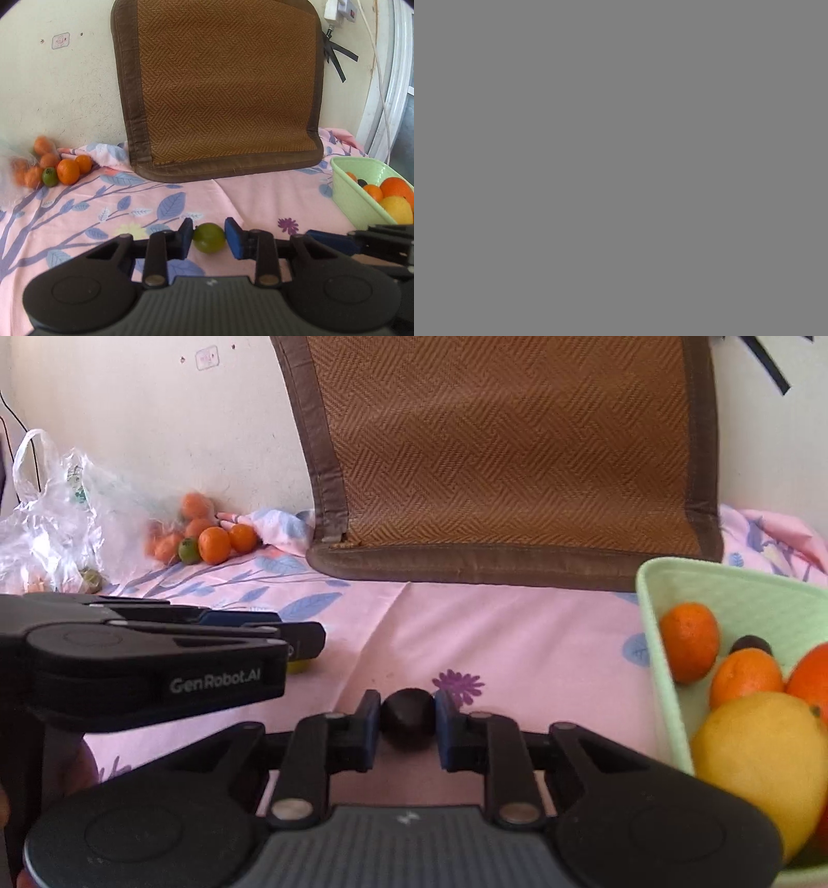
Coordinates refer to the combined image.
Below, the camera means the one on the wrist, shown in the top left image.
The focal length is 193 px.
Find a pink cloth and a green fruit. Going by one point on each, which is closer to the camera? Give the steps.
Pink cloth: at (254, 197), depth ≈ 22.9 cm
Green fruit: at (208, 239), depth ≈ 14.5 cm
Comparison: 14.5 < 22.9
Closer to the camera: green fruit
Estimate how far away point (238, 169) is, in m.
0.277
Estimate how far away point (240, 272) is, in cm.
14.0
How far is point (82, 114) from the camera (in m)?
0.248
